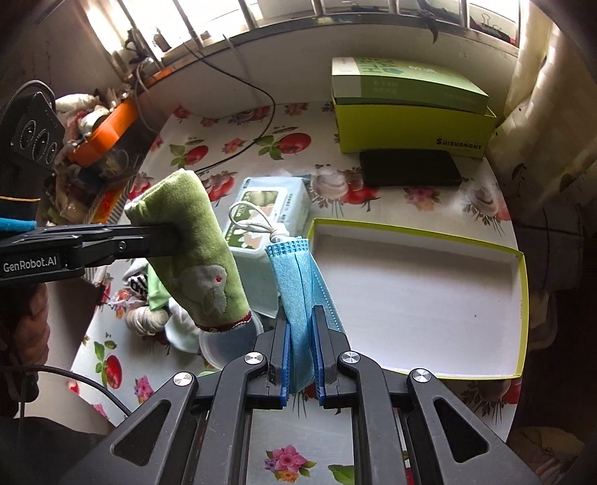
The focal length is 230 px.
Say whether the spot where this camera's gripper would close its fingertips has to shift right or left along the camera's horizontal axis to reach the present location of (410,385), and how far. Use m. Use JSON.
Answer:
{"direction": "right", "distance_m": 0.037}

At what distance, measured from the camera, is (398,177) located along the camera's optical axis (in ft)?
1.002

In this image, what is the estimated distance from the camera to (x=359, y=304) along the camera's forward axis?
0.248 m

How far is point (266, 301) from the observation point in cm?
24.6

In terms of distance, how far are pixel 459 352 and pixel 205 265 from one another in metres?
0.266

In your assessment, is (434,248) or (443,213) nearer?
(434,248)

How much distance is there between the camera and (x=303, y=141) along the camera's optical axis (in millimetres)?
402

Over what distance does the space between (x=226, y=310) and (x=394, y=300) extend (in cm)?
18.2

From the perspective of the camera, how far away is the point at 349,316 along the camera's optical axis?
0.805ft

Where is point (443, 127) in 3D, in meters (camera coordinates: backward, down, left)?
(-0.268, -0.199, -0.229)

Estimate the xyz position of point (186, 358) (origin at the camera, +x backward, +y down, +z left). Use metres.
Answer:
(-0.270, 0.147, 0.156)

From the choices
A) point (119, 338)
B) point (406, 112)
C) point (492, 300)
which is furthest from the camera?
point (119, 338)

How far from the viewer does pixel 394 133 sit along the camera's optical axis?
1.002 feet

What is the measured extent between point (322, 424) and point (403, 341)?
12.9 cm

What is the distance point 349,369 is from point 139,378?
0.381m

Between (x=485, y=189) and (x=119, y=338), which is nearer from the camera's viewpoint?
(x=485, y=189)

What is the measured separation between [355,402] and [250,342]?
6.15 inches

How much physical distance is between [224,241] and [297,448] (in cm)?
23.9

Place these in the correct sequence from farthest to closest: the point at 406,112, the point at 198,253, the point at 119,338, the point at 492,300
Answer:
the point at 119,338 → the point at 406,112 → the point at 492,300 → the point at 198,253

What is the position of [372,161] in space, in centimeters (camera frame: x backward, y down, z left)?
(-32.9, -14.5, -11.8)

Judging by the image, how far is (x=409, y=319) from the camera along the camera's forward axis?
0.740ft

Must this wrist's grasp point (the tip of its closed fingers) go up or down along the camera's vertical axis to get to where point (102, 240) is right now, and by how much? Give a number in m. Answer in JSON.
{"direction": "up", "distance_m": 0.043}

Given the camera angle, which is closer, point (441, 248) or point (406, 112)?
point (441, 248)

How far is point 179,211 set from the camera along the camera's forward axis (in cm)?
12.2

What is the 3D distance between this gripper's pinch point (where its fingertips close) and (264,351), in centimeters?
4.5

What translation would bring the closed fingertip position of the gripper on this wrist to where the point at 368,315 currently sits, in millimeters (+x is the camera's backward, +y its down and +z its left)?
(-111, 32, -77)

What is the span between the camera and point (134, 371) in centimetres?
27.7
